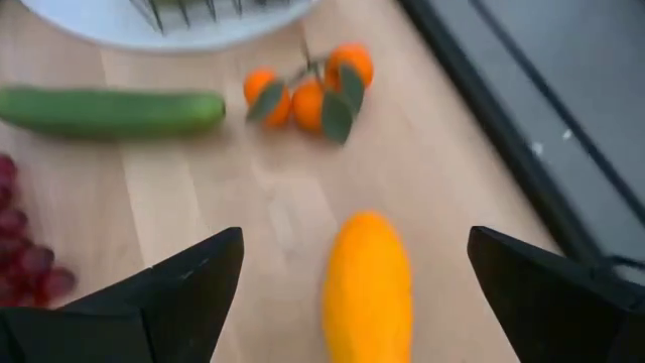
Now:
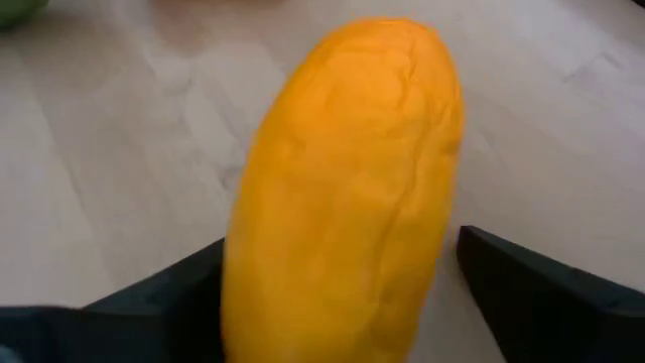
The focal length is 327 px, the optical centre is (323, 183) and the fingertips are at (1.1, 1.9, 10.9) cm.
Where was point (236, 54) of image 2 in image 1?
[302, 180]
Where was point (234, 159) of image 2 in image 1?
[293, 248]
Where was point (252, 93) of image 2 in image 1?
[307, 209]
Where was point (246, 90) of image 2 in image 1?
[304, 206]
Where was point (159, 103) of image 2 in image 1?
[257, 202]
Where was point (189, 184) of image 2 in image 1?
[268, 258]
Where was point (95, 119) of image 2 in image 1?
[222, 205]
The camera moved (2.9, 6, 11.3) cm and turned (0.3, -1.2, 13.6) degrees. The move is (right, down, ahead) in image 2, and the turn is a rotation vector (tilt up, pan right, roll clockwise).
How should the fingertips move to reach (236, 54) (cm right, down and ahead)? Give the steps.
In image 1: (302, 180)
Lens distortion: small
Corrected for the turn = (302, 180) rotated by (-0.3, 1.2, -13.6) degrees = (309, 186)
Disparity in y = 186 − 54 = 132 px
Pixels from centre = 186 − 183 = 3 px
Depth = (focal length × move down − pixels from centre × move ahead) ÷ disparity = (327 × 6 − 3 × 11.3) ÷ 132 = (1962 − 33.9) ÷ 132 = 1928.1 ÷ 132 = 14.6 cm
Right of the camera = (x − centre x) × depth ÷ focal length = (236 − 323) × 14.6 ÷ 327 = -3.9 cm
Down from the camera = (y − centre y) × depth ÷ focal length = (54 − 183) × 14.6 ÷ 327 = -5.8 cm
From the fingertips = (right, down, depth) − fingertips = (-3.9, -5.8, 14.6) − (1.1, 1.9, 10.9) = (-5.0, -7.7, 3.7) cm
If I closed now, would that point be between the fingertips? no
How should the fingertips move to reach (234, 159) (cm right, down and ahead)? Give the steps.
In image 1: (293, 248)
Lens distortion: small
Corrected for the turn = (293, 248) rotated by (-0.3, 1.2, -13.6) degrees = (316, 254)
Disparity in y = 254 − 159 = 95 px
Pixels from centre = 254 − 183 = 71 px
Depth = (focal length × move down − pixels from centre × move ahead) ÷ disparity = (327 × 6 − 71 × 11.3) ÷ 95 = (1962 − 802.3) ÷ 95 = 1159.7 ÷ 95 = 12.2 cm
Right of the camera = (x − centre x) × depth ÷ focal length = (234 − 323) × 12.2 ÷ 327 = -3.3 cm
Down from the camera = (y − centre y) × depth ÷ focal length = (159 − 183) × 12.2 ÷ 327 = -0.9 cm
From the fingertips = (right, down, depth) − fingertips = (-3.3, -0.9, 12.2) − (1.1, 1.9, 10.9) = (-4.4, -2.8, 1.3) cm
If I closed now, would that point be between the fingertips? no
